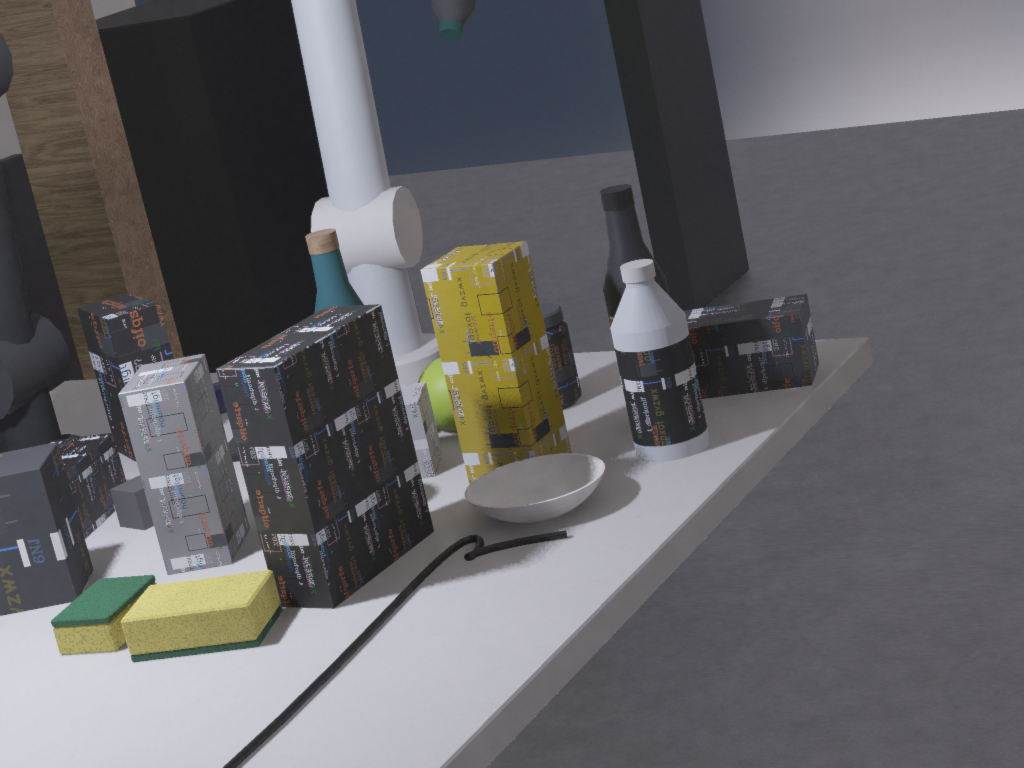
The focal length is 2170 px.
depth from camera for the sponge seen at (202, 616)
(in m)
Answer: 1.7 metres.
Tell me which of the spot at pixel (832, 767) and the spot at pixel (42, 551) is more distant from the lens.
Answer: The spot at pixel (832, 767).
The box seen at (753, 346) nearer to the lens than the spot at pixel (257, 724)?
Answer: Nope.
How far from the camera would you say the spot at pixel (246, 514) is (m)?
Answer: 2.1 metres.
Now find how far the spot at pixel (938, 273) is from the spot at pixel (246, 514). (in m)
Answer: 3.0 metres.
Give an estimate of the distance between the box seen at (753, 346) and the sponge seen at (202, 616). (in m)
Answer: 0.6 metres.
